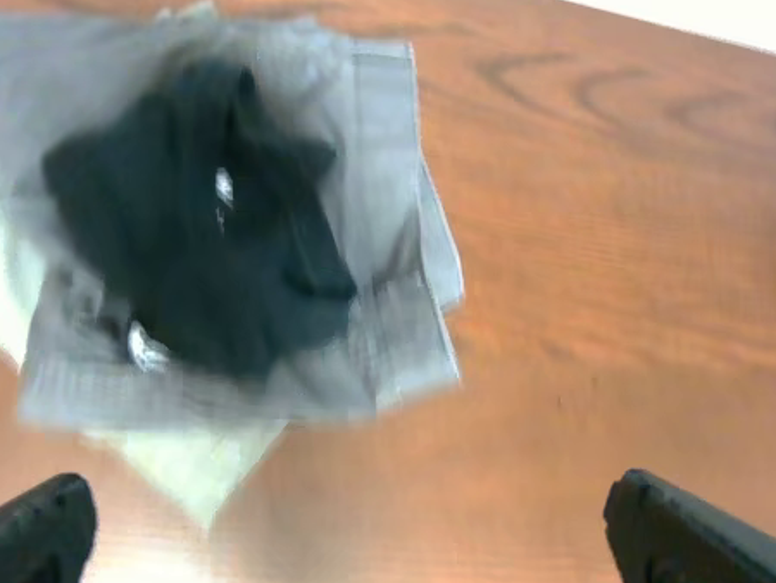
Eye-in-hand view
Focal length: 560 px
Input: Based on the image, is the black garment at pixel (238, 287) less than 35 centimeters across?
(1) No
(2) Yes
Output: (2) Yes
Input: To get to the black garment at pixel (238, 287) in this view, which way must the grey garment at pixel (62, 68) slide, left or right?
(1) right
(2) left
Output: (1) right
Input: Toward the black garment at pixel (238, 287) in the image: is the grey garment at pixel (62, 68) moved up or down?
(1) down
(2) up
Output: (1) down
